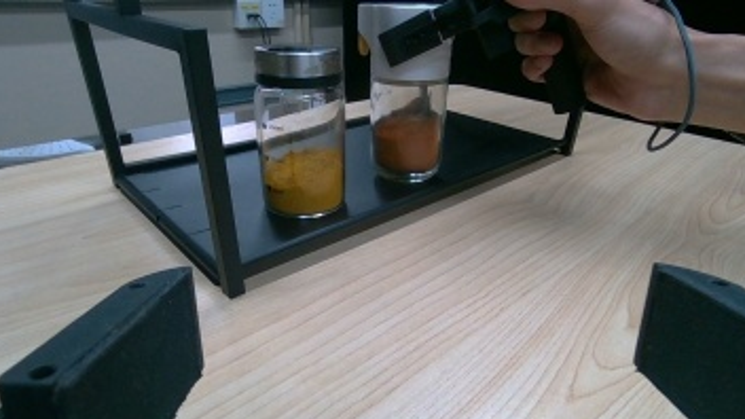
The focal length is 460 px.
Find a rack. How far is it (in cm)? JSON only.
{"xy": [183, 197], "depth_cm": 36.6}
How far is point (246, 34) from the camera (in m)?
1.595
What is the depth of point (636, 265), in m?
0.322
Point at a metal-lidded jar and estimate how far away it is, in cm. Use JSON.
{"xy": [301, 117], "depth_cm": 30.8}
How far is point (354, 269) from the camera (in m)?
0.303
